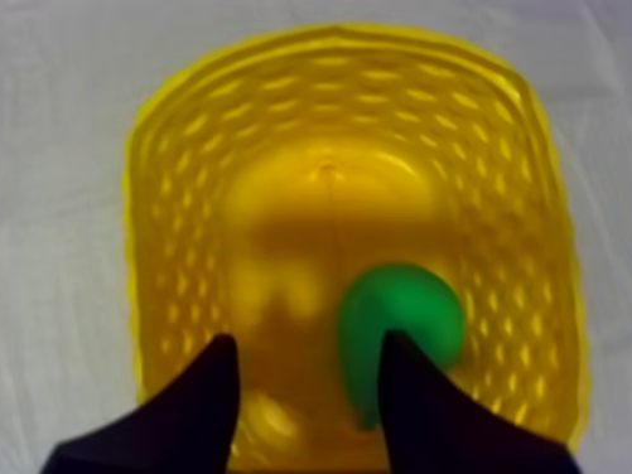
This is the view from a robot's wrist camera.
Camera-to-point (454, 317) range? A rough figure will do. around 22 centimetres
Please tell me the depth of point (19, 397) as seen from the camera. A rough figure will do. around 26 centimetres
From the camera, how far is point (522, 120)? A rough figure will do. around 21 centimetres
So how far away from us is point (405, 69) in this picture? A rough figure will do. around 22 centimetres
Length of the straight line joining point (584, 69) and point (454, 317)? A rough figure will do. around 23 centimetres
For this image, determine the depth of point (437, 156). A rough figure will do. around 27 centimetres
